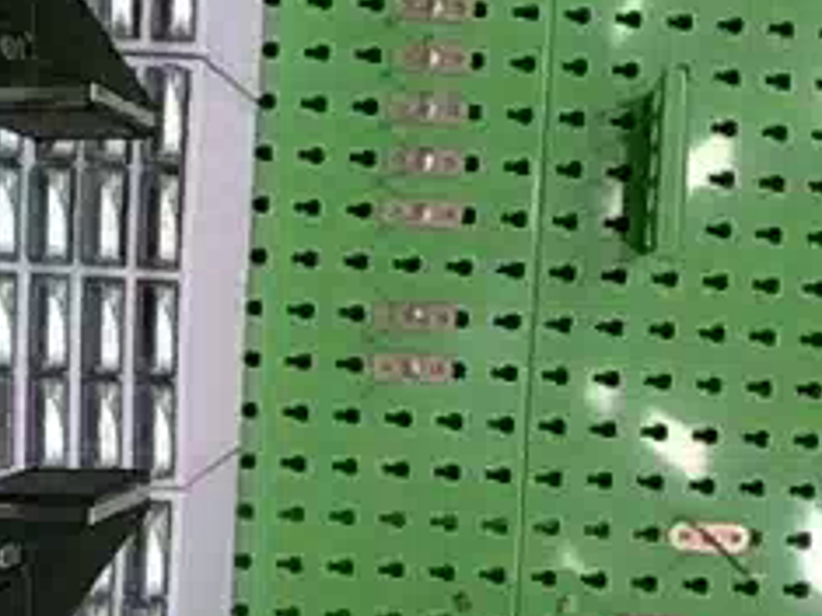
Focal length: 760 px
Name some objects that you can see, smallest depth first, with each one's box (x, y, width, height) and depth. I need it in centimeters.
small metal bracket: [388, 91, 84, 35]; 72.6 cm
small metal bracket: [399, 42, 77, 32]; 72.6 cm
small metal bracket: [385, 147, 80, 28]; 72.7 cm
small metal bracket: [381, 200, 88, 31]; 72.7 cm
small metal bracket: [371, 354, 84, 31]; 73.0 cm
small metal bracket: [374, 301, 84, 31]; 73.0 cm
beige hook plate: [668, 522, 84, 34]; 73.3 cm

